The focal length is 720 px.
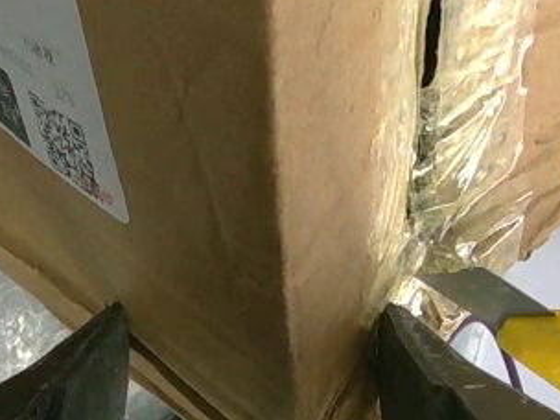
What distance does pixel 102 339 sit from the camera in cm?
12.3

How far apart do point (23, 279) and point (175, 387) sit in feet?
0.189

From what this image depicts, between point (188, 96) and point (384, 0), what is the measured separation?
0.083 ft

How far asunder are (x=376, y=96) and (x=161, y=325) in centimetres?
5.9

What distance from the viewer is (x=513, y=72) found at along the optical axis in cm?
13.3

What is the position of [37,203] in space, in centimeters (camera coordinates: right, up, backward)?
(-4.6, 0.1, -13.6)

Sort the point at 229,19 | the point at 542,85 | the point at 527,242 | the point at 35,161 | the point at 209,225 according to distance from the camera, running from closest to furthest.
the point at 229,19 < the point at 209,225 < the point at 35,161 < the point at 542,85 < the point at 527,242

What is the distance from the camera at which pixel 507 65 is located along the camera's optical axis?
130 millimetres

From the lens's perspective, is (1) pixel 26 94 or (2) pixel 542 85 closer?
(1) pixel 26 94

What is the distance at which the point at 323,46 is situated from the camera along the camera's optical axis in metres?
0.080

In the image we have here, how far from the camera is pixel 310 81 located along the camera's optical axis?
0.081 metres

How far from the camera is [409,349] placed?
116mm

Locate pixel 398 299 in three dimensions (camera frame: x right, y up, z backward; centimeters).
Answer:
(2.2, -1.7, -13.6)

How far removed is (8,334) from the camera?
234 millimetres

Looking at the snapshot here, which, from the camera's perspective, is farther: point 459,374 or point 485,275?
point 485,275

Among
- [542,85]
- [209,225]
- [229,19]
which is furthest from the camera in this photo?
[542,85]

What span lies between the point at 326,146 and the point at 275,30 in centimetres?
1.9

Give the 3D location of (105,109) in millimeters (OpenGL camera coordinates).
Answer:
(-24, 14, -98)

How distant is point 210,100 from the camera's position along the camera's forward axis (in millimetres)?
82

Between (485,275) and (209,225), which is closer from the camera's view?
(209,225)

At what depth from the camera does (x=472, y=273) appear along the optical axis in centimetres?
15.3

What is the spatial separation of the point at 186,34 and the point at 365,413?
8.3 centimetres

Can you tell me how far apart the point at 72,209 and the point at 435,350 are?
66 mm
